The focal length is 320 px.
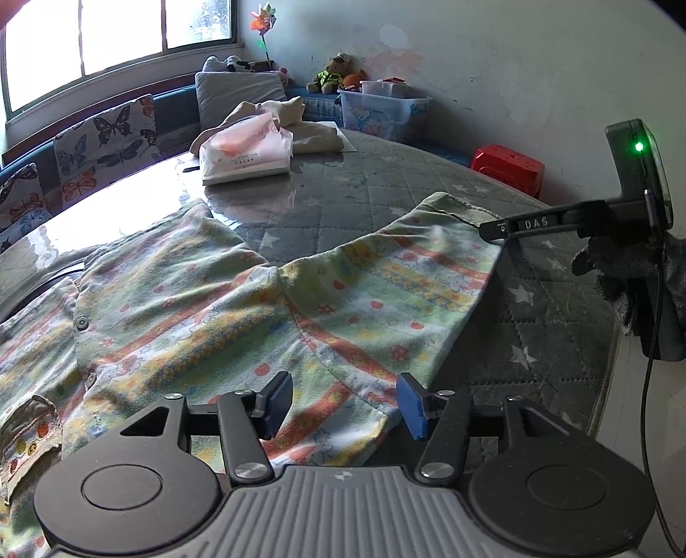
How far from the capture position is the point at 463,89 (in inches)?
50.63

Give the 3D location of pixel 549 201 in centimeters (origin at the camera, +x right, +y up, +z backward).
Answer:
(101.2, 50.0, -129.0)

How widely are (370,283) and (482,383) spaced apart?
4.48 inches

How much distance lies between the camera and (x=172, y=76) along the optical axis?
1772mm

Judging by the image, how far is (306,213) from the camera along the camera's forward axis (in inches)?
13.08

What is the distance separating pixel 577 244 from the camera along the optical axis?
324mm

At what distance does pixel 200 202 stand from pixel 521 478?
374 millimetres

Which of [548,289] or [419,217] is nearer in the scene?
[548,289]

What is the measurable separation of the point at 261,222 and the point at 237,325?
15.3 cm

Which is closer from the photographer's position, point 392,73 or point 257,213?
point 257,213

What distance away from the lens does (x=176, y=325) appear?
0.21 m

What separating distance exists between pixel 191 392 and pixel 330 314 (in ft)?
0.35

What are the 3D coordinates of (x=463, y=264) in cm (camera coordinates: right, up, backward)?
(10.5, 3.3, -26.8)

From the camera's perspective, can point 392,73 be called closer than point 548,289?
No

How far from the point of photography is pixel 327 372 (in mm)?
183

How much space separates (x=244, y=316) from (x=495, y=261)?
0.22 metres

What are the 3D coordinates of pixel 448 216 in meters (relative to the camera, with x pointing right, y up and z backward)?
(0.111, 0.092, -0.324)

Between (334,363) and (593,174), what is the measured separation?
1.58 meters

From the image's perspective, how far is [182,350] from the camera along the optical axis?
18.7 cm

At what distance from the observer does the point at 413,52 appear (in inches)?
52.04

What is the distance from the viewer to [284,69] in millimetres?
1897

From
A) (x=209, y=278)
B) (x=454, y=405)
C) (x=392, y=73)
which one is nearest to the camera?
(x=454, y=405)

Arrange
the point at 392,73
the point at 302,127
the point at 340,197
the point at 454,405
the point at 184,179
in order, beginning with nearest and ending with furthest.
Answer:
the point at 454,405
the point at 340,197
the point at 184,179
the point at 302,127
the point at 392,73
